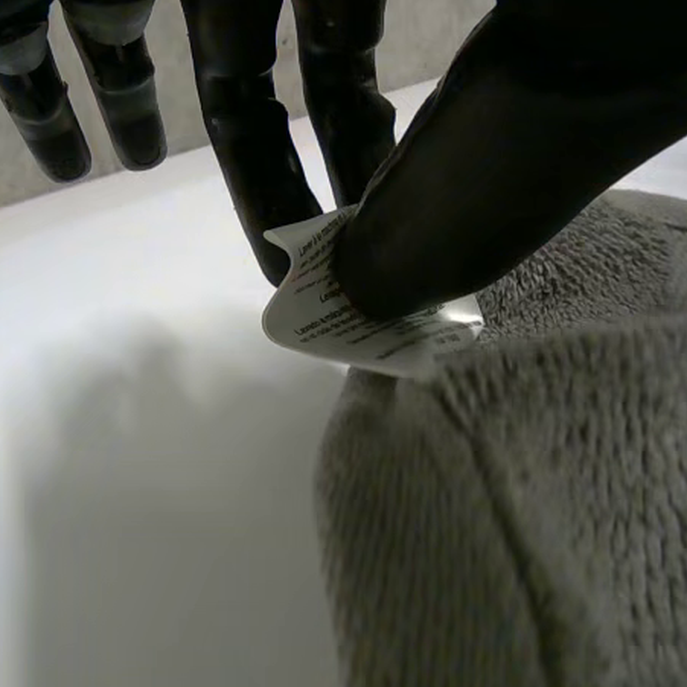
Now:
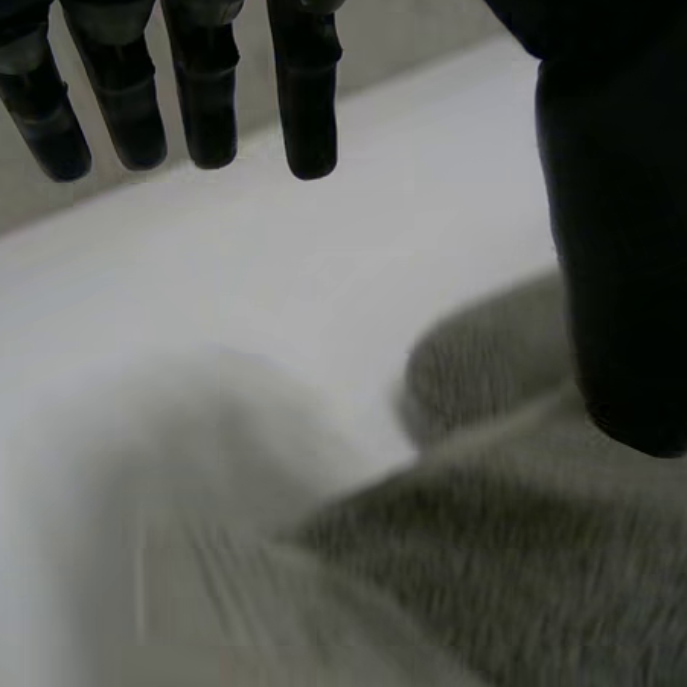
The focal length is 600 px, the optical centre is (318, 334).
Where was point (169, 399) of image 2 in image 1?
[83, 394]
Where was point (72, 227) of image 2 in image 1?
[55, 208]
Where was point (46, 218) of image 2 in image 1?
[35, 199]
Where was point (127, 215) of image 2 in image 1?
[114, 198]
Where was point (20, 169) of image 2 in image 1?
[10, 144]
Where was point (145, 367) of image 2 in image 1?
[70, 355]
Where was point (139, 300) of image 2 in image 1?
[91, 282]
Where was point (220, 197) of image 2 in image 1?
[213, 183]
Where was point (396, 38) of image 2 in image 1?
[431, 40]
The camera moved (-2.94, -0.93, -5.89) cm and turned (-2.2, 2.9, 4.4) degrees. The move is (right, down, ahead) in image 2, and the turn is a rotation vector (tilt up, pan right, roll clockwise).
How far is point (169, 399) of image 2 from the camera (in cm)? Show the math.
Match in image 1: (83, 394)
Lens distortion: small
With the camera's turn undone = (83, 394) rotated by (2.2, -2.9, -4.4) degrees = (53, 391)
Shift in x = 53 - 169 = -116 px
Pixels from centre = 53 - 318 = -265 px
Depth = (focal length * move right - pixels from centre * move ahead) / shift = (600 * (-2.94) - (-265) * (-5.89)) / (-116) = (-1764 - 1560.85) / (-116) = -3324.85 / (-116) = 28.7 cm
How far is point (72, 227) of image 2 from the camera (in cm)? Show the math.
Match in image 1: (55, 208)
Lens distortion: small
With the camera's turn undone = (55, 208) rotated by (2.2, -2.9, -4.4) degrees = (5, 203)
Shift in x = 5 - 72 = -67 px
Pixels from centre = 5 - 318 = -313 px
Depth = (focal length * move right - pixels from centre * move ahead) / shift = (600 * (-2.94) - (-313) * (-5.89)) / (-67) = (-1764 - 1843.57) / (-67) = -3607.57 / (-67) = 53.8 cm
